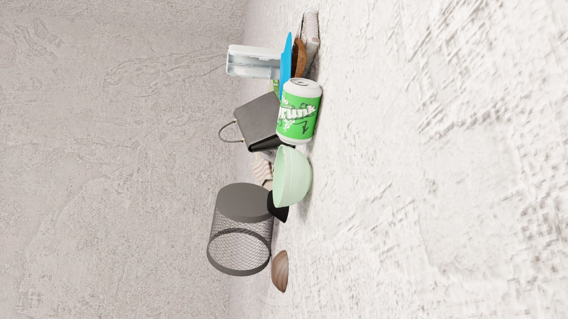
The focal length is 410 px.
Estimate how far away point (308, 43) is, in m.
1.032
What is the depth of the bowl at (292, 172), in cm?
96.5
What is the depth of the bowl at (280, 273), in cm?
116.0
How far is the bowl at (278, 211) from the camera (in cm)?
121.9
